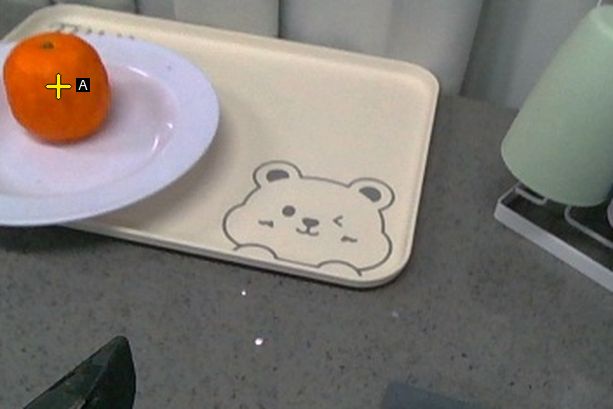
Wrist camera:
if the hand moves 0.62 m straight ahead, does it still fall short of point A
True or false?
False

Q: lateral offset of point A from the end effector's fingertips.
Left: 0.209 m

